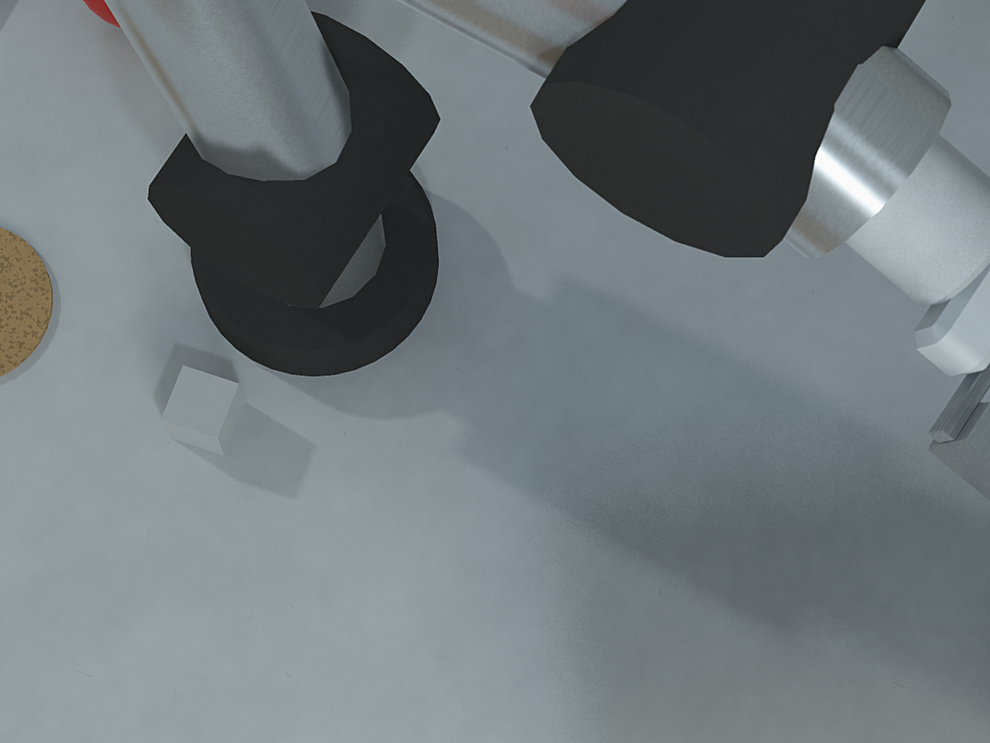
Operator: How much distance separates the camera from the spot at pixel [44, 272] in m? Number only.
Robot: 1.27
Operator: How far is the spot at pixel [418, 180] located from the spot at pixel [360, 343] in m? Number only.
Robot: 0.12
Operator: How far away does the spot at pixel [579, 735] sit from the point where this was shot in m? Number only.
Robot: 1.18
